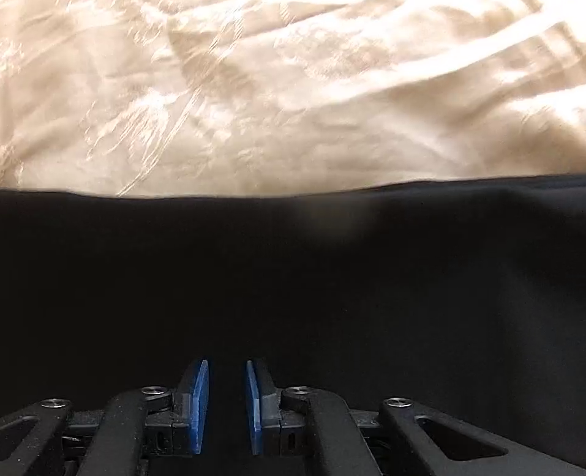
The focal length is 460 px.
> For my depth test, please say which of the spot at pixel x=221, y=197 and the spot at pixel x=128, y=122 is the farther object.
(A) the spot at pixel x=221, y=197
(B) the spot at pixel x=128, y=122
(B)
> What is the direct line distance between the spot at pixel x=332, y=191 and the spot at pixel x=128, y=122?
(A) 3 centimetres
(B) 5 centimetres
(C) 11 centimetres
(C)
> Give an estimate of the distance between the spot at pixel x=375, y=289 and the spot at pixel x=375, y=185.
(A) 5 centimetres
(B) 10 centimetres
(A)
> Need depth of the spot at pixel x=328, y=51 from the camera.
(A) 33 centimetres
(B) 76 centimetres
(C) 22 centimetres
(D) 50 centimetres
(C)
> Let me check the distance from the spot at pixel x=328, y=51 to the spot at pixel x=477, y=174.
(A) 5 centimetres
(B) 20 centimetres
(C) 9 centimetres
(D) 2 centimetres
(C)
